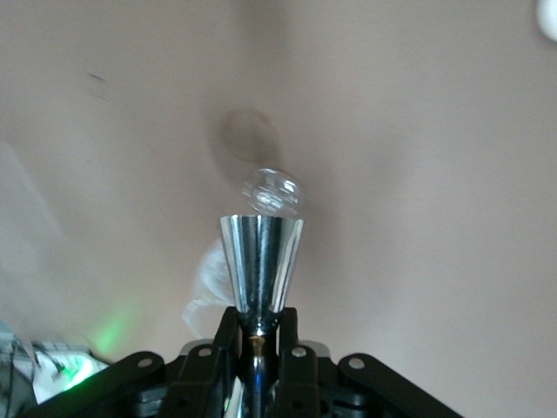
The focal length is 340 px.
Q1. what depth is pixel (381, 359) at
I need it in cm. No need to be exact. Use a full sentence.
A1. Measured from the camera, pixel (381, 359) is 57 cm away.

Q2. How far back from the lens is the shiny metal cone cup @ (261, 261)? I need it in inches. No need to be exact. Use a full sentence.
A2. The depth of the shiny metal cone cup @ (261, 261) is 5 in.

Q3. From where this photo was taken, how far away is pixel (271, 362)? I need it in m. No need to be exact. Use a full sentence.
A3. Relative to the camera, pixel (271, 362) sits at a depth of 0.14 m.

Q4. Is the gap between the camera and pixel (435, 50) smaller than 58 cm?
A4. yes

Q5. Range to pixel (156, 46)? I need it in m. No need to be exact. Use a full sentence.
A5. Pixel (156, 46) appears at a camera distance of 0.34 m.

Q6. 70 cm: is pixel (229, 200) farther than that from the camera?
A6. no

